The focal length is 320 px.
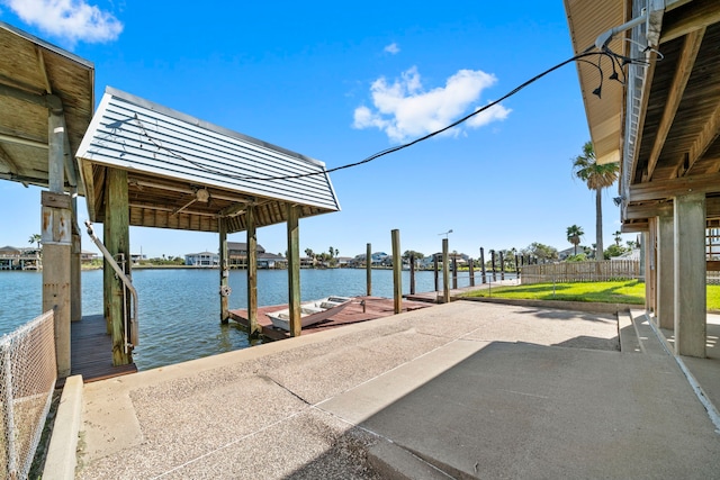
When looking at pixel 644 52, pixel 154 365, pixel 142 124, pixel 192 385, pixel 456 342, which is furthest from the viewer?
pixel 154 365

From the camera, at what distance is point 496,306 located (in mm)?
11656

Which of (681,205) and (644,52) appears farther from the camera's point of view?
(681,205)

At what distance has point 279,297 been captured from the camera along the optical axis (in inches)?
934

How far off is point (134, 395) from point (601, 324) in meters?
10.1

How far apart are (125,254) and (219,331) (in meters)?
6.80

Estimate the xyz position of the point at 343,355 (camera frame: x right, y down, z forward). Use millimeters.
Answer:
(-287, 2037, 5562)

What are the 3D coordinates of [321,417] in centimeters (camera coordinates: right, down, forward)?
(-41, 186, 332)

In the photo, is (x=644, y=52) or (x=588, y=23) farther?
(x=588, y=23)

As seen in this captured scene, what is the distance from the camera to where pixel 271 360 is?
5.37 metres

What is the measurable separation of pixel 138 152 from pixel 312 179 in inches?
144

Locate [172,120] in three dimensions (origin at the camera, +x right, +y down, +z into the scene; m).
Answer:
(-3.35, -2.13, 5.66)

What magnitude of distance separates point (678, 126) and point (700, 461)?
11.0 feet

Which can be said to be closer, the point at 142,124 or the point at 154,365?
the point at 142,124

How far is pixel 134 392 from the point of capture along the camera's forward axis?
4012mm

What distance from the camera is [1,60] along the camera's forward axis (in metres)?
4.27

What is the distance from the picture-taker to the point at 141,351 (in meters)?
8.81

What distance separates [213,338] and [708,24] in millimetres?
11343

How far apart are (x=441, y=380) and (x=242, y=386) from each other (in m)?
2.67

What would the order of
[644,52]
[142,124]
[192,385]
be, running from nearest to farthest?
[644,52], [192,385], [142,124]

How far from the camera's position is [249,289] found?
370 inches

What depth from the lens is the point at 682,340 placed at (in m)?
4.83

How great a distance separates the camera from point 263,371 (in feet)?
15.9
